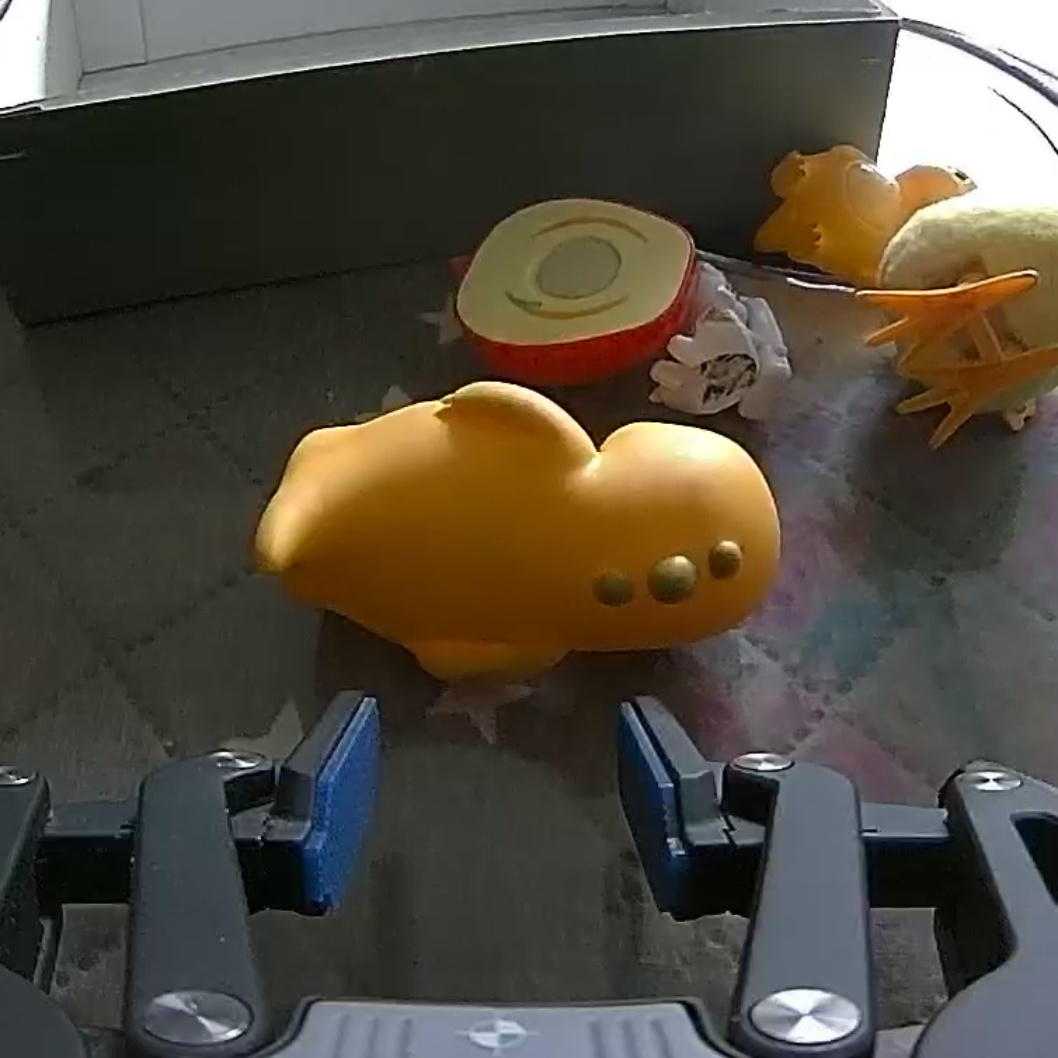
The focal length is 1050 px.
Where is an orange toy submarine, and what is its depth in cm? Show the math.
Pixel: (524, 532)
Edges: (277, 580), (761, 474)
Size in pixels = √((761 − 277)² + (580 − 474)²) = 495 px
Real size ≈ 8.9 cm
Distance = focal length × real size / size in pixels = 1050 × 8.9 / 495 = 18.9 cm
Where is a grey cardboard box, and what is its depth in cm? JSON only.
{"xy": [407, 181], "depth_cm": 28.4}
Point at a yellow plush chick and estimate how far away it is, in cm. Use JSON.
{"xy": [1003, 305], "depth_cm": 21.8}
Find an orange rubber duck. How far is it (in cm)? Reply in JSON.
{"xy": [856, 194], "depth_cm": 28.1}
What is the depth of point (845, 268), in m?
0.291
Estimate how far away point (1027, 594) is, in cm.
21.6
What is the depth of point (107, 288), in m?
0.287
